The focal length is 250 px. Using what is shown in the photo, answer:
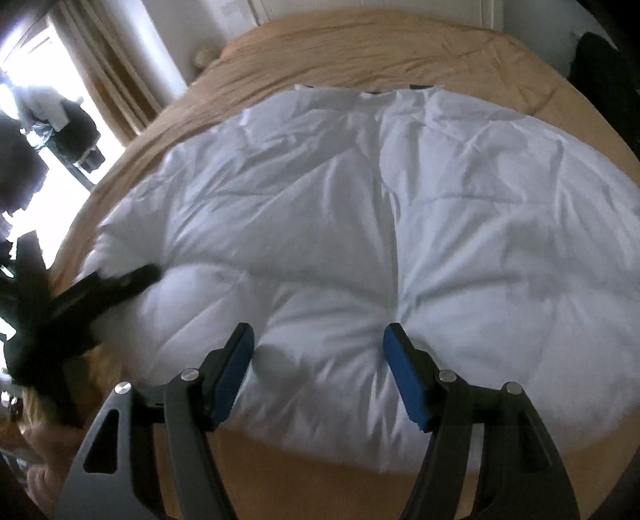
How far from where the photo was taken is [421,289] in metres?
0.133

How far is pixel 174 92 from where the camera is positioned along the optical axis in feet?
4.036

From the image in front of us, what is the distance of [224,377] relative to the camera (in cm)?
8.0

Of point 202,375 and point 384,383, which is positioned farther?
point 384,383

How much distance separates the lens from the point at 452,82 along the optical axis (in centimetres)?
34.3

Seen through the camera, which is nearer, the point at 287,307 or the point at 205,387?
the point at 205,387

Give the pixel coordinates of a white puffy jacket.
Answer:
(360, 192)

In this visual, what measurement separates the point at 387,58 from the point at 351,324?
67.6 centimetres

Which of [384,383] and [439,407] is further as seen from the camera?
[384,383]

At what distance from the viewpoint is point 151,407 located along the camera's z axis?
0.203 feet

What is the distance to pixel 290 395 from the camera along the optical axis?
123 millimetres

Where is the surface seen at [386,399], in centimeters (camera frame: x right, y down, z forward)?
(3.6, 6.9, 10.9)

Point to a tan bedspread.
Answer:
(400, 48)

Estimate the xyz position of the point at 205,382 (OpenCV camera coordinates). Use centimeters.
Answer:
(-3.9, 4.2, 7.4)

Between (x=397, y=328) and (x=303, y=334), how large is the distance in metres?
0.053

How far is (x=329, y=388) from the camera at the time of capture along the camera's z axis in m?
0.120

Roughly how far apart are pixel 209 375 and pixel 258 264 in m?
0.091

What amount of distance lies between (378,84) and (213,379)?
1.683 ft

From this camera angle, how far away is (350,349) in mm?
126
